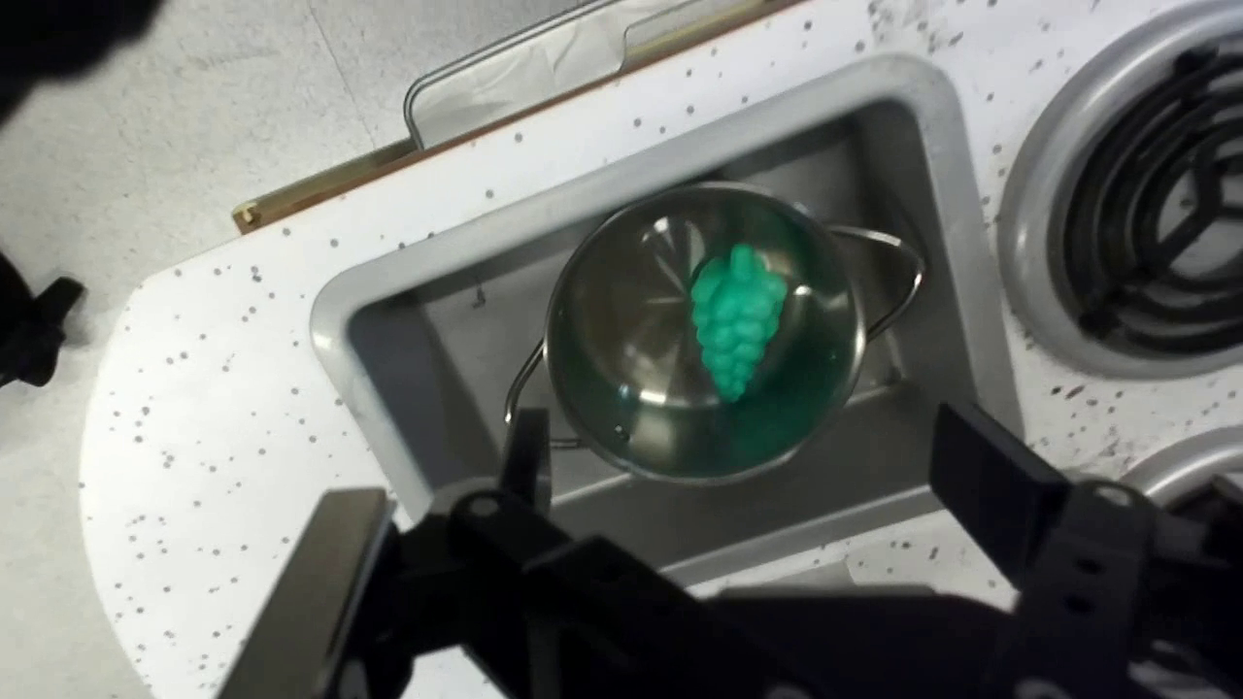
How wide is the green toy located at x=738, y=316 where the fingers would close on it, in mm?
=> Around 36 mm across.
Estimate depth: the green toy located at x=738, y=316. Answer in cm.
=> Maybe 28.7 cm.
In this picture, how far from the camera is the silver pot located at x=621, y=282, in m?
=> The camera is 0.300 m from the silver pot located at x=621, y=282.
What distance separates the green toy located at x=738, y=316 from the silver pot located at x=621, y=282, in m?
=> Roughly 0.051 m.
